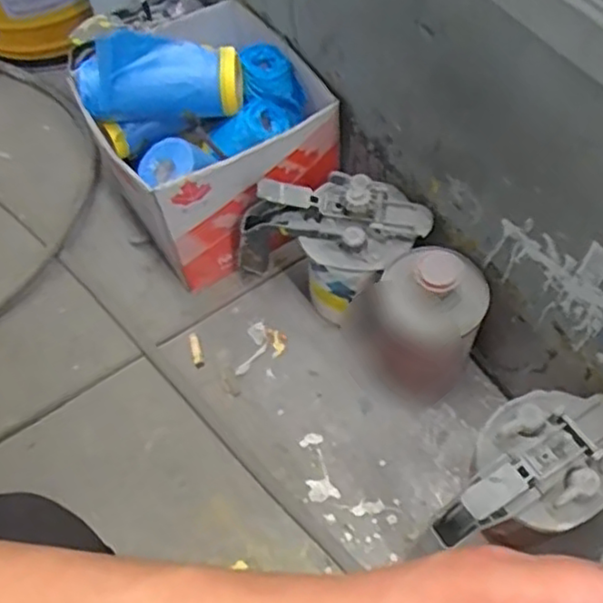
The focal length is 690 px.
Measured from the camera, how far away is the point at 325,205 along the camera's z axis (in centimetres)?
65.7

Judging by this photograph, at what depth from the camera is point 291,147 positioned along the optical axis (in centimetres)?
69.3

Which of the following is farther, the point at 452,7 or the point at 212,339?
the point at 212,339

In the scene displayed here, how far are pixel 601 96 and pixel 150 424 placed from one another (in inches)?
20.66

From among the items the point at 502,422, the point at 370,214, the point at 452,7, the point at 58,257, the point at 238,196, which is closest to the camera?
the point at 452,7

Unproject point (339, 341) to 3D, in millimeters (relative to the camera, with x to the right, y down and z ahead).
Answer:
(42, 45, 765)

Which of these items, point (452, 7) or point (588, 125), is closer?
point (588, 125)

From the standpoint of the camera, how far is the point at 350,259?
664 mm

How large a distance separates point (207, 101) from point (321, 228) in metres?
0.190

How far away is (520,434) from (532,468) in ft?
0.099

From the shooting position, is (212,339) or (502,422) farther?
(212,339)

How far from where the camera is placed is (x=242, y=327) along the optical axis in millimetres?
780

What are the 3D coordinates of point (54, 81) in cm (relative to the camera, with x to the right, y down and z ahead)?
(-34.9, -31.1, 99.0)

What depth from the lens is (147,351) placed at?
0.765m

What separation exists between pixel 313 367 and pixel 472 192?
0.861ft

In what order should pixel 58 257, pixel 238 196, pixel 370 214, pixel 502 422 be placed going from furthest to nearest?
pixel 58 257 → pixel 238 196 → pixel 370 214 → pixel 502 422

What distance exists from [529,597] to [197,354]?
55.8 cm

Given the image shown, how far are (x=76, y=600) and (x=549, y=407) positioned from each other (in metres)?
0.417

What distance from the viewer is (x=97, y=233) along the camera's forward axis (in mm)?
855

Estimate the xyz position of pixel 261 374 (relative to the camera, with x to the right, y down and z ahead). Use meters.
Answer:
(-0.044, 0.079, 0.749)

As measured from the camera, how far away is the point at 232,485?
696 mm

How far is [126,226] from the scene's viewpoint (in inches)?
33.68

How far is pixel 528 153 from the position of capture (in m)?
0.507
